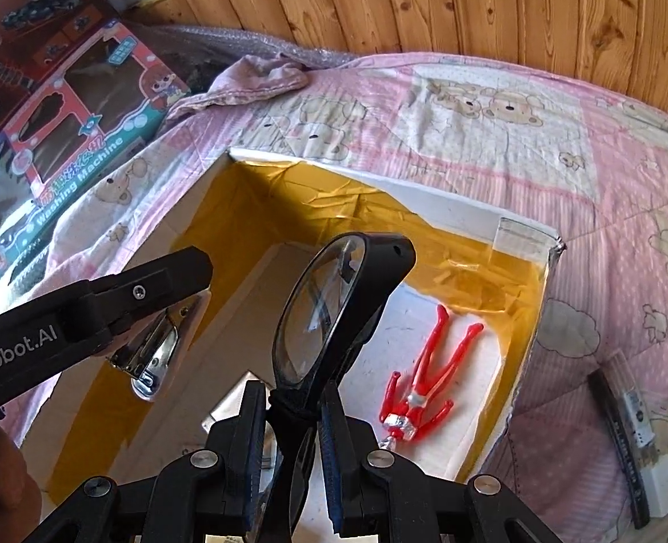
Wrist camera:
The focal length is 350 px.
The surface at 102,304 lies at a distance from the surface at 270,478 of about 0.08 m.
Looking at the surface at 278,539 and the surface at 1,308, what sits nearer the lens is the surface at 278,539.
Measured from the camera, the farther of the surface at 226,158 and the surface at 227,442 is the surface at 226,158.
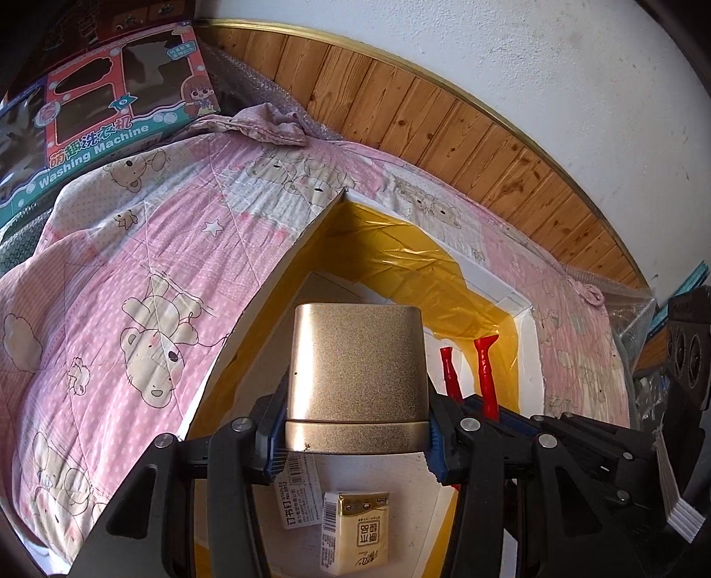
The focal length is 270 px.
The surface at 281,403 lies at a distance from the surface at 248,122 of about 0.46 m.
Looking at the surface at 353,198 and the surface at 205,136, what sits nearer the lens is the surface at 353,198.
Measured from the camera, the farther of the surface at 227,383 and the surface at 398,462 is the surface at 398,462.
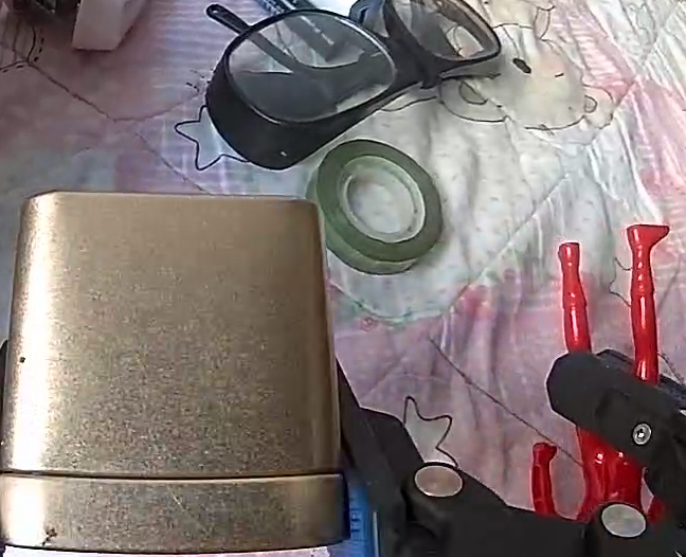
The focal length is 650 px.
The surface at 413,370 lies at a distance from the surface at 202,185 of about 0.09 m.
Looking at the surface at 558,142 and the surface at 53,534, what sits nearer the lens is the surface at 53,534.
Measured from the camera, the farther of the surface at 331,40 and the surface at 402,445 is the surface at 331,40.
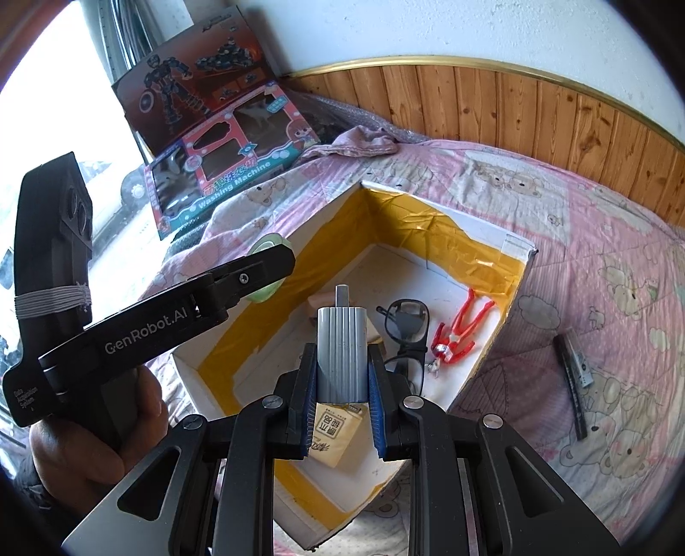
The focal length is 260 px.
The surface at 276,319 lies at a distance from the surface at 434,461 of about 0.29 m.
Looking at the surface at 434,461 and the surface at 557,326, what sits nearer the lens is the surface at 434,461.
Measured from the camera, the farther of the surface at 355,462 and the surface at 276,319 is the surface at 276,319.
